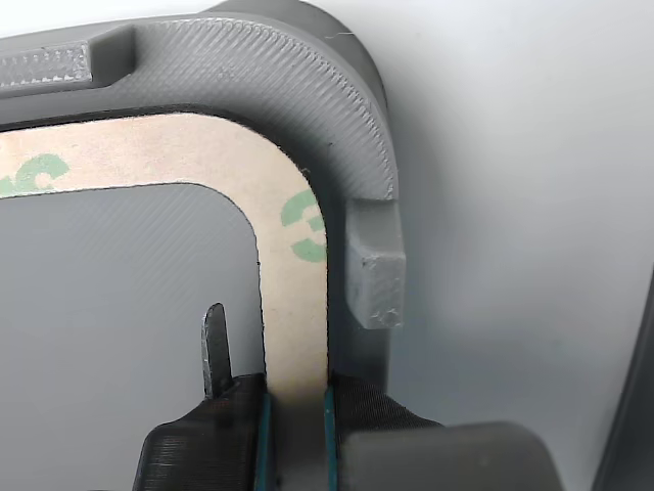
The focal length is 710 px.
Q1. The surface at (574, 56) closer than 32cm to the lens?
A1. Yes.

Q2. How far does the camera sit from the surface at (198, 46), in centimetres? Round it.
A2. 11cm.

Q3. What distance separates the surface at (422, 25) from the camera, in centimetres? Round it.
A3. 15cm.

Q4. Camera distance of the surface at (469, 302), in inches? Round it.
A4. 7in.

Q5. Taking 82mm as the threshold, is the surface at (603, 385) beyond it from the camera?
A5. Yes.

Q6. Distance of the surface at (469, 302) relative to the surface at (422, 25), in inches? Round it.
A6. 3in.

